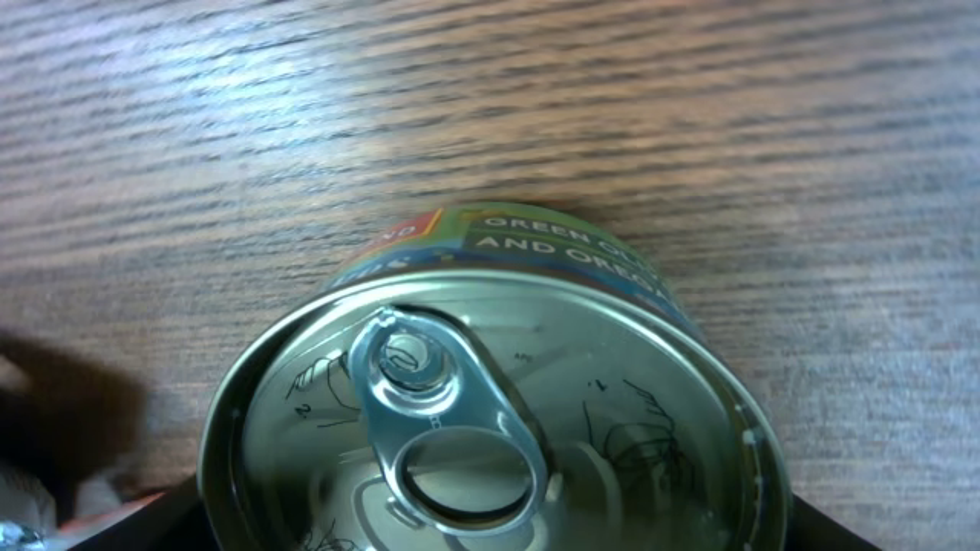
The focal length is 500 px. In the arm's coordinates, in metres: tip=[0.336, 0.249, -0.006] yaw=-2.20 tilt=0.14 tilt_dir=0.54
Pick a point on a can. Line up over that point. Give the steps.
Can: at (487, 404)
Spot straight below the gripper: (490, 425)
Offset right in the image ≈ 0.004 m
Offset up in the image ≈ 0.033 m
Image right, in the arm's axes = (cos(yaw), sin(yaw)) = (cos(-2.20), sin(-2.20)) = (-0.589, -0.808)
Image up, in the arm's axes = (-sin(yaw), cos(yaw)) = (0.808, -0.589)
Move = offset right · image right + offset up · image up = 0.004 · (-0.589, -0.808) + 0.033 · (0.808, -0.589) = (0.024, -0.023) m
New position = tip + move = (0.336, 0.249) + (0.024, -0.023) = (0.360, 0.226) m
Length of the move = √(0.024² + (-0.023)²) = 0.033 m
Lined up before the move (within 0.02 m)? 0.033 ≥ 0.02, so no
